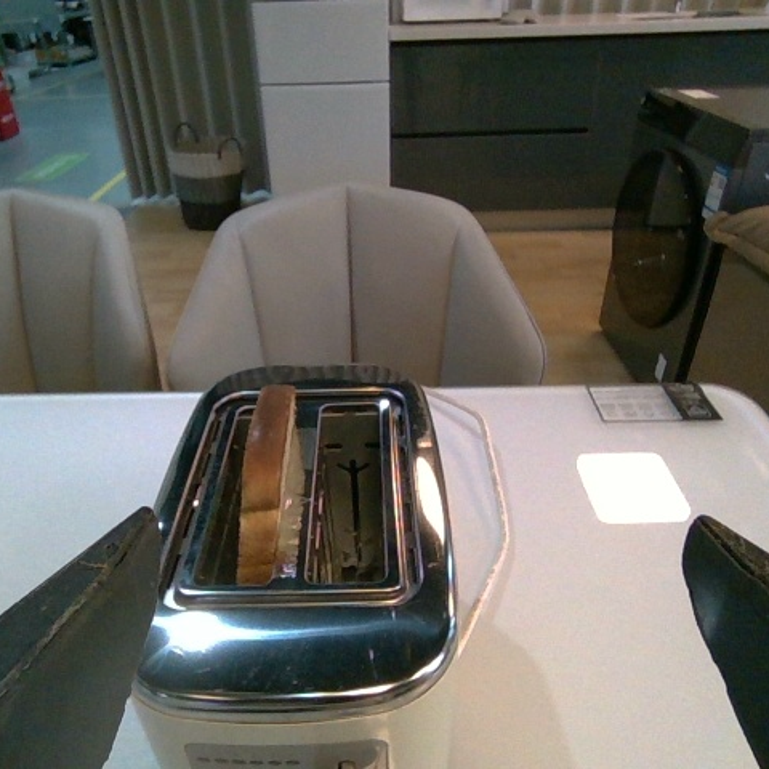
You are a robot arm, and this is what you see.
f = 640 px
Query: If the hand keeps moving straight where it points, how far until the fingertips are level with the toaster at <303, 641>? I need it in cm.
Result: about 10.1 centimetres
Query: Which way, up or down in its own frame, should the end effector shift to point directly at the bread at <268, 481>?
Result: down
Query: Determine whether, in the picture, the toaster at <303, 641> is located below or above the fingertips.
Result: below
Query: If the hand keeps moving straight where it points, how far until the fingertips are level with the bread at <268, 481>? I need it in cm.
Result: about 16.8 centimetres
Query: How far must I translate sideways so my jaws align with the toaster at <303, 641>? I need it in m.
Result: 0.035 metres left
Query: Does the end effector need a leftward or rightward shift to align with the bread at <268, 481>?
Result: left
